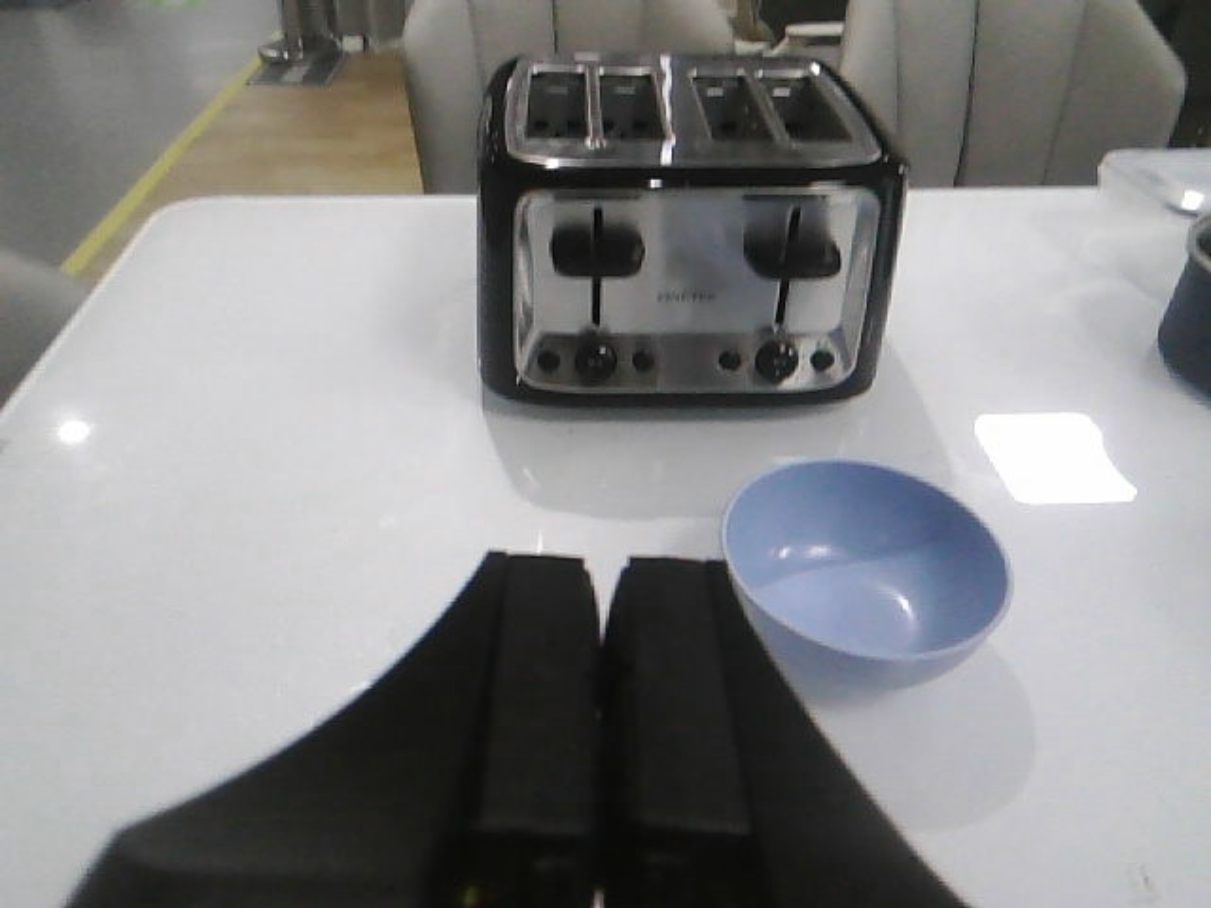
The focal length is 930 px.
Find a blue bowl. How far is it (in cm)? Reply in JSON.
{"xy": [859, 558], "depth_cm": 50.0}
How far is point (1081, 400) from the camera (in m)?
0.644
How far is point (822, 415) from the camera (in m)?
0.626
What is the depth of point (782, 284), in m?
0.568
